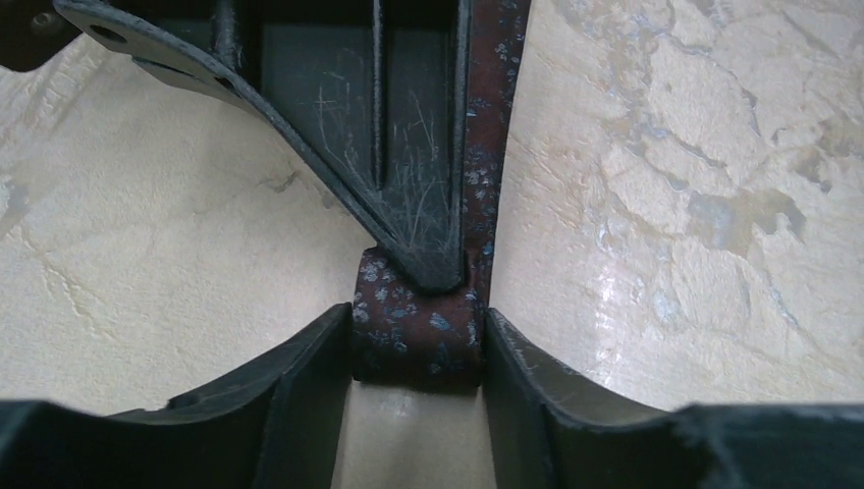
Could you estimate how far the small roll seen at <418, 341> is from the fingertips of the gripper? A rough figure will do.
2cm
